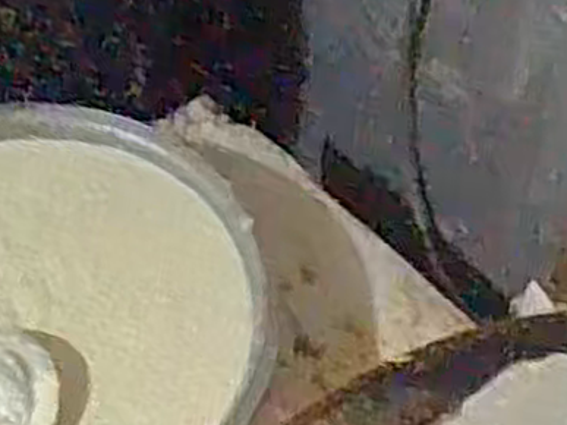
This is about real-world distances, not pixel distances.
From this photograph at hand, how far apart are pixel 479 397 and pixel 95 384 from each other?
0.312 m

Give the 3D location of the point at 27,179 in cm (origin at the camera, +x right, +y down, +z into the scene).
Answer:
(-18.8, -2.4, 84.1)

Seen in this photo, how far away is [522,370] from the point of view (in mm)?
554

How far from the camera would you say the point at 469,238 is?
1046 millimetres

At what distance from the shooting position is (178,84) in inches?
41.29

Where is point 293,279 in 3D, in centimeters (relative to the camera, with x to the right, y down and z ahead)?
(0.8, 5.2, 88.7)

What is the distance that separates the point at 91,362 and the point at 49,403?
0.042m

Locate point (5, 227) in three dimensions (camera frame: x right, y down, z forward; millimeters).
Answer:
(-202, 11, 826)

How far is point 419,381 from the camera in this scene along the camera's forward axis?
1.798 feet

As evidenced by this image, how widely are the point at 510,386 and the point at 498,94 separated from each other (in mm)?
475

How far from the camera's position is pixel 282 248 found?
899 mm

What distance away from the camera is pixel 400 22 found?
102.1 cm

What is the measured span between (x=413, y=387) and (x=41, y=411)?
30.1 cm

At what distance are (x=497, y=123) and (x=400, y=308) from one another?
0.194 meters

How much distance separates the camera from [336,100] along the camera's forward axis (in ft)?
3.578

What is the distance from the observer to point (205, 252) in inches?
32.49

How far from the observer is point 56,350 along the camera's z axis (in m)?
0.754
